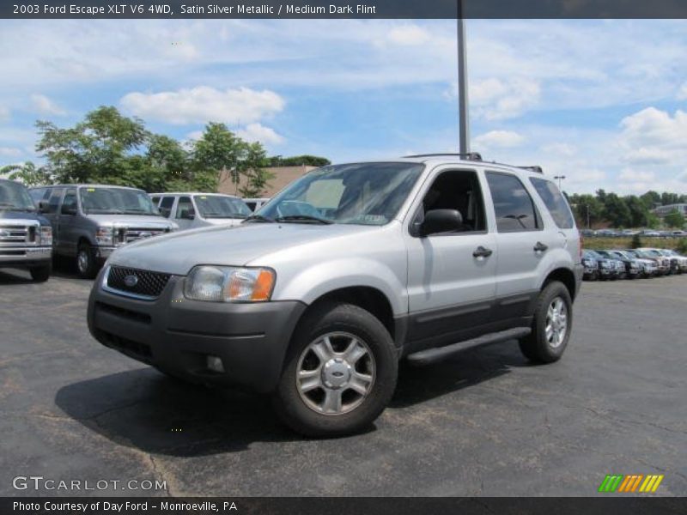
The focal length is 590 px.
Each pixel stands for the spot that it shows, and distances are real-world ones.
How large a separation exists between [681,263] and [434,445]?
1773 inches

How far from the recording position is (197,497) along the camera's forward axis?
2.90 meters

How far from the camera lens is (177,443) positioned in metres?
3.54

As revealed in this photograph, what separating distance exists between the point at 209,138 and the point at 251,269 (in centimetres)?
3124

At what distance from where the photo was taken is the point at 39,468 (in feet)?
10.4

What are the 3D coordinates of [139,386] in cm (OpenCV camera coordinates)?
(-160, 102, 463)

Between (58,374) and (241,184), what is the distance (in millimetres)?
32875

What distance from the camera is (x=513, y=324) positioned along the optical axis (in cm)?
523

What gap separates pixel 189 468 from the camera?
3209mm

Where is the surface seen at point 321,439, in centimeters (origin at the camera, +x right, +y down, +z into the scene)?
(-14, 112, 365)

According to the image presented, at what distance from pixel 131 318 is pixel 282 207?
163cm

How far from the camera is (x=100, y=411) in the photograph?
13.4 ft

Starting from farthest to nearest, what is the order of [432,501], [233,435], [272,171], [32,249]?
[272,171], [32,249], [233,435], [432,501]

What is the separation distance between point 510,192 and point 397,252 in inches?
72.7

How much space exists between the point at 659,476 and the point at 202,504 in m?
2.46

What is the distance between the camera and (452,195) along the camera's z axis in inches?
198

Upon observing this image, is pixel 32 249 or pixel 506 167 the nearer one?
pixel 506 167

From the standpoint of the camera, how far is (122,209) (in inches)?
493

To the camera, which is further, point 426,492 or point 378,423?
point 378,423

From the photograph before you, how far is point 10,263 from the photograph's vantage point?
10.5 m

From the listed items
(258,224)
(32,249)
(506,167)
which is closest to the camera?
(258,224)

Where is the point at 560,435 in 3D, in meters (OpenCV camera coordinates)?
(1.42, 1.16, 3.85)

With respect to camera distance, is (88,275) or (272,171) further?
(272,171)
